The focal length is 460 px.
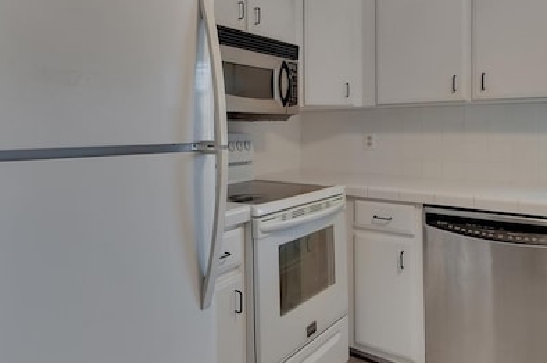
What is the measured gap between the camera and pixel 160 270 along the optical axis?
1.12 meters

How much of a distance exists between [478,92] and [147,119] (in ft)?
6.25

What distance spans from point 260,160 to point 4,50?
209 centimetres

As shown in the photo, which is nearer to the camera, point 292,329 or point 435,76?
point 292,329

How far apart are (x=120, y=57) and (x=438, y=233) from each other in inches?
66.4

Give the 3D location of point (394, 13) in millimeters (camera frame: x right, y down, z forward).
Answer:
(672, -946, 2590)

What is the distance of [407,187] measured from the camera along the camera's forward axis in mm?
2305

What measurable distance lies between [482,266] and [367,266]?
542 millimetres

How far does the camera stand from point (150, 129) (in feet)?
3.50

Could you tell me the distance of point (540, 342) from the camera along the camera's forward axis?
1.95 meters

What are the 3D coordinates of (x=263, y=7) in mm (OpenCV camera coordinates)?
(-58, -882, 2284)

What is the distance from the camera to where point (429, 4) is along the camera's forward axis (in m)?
2.47

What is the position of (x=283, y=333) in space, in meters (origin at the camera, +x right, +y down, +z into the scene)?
(0.04, 0.61, 1.85)

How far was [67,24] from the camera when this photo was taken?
0.87 metres

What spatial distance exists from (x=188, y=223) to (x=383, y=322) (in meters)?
1.53

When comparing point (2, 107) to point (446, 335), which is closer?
point (2, 107)

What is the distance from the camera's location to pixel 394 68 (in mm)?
2615

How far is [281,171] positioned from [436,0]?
4.37ft

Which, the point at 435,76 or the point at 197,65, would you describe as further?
the point at 435,76

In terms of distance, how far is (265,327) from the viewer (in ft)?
5.73

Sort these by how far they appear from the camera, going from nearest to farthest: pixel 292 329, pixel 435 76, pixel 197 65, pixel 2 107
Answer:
pixel 2 107
pixel 197 65
pixel 292 329
pixel 435 76

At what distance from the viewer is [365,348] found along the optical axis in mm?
2452

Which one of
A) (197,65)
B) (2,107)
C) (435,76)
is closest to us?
(2,107)
